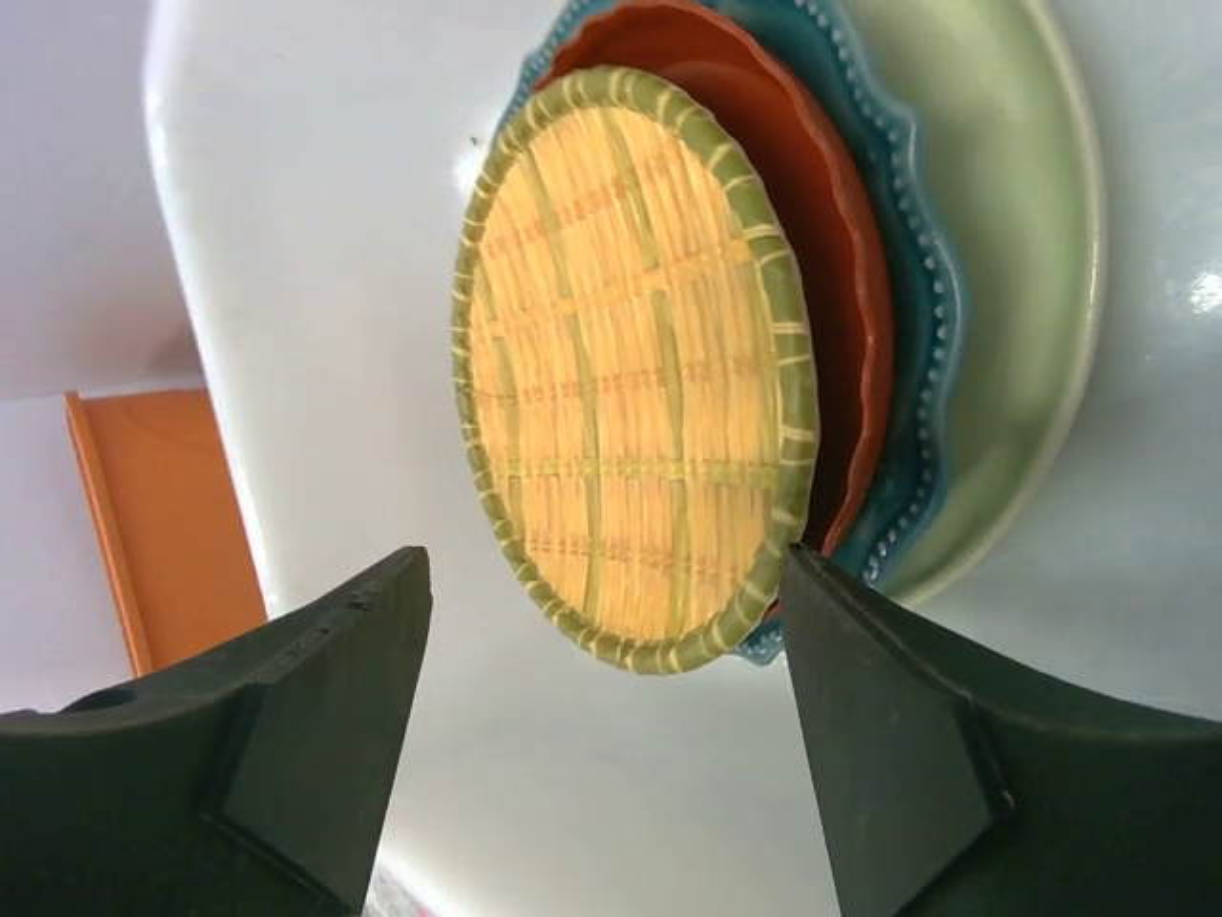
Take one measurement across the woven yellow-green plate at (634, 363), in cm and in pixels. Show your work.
Physical span ~ 16.7 cm
Edges: (591, 69), (677, 672)
Span in the image = sqrt((677 - 591)**2 + (672 - 69)**2) = 609 px
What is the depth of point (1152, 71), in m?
0.145
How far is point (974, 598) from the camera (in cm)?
19.6
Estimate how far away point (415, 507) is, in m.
0.329
